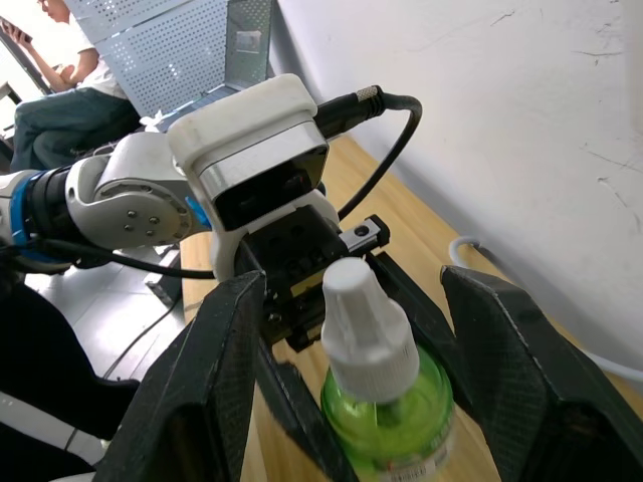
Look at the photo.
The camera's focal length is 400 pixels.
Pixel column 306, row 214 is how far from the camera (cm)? ~15.7 centimetres.
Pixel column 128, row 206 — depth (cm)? ~21.8 centimetres.
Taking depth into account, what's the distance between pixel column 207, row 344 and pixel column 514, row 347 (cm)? ~5.4 centimetres.
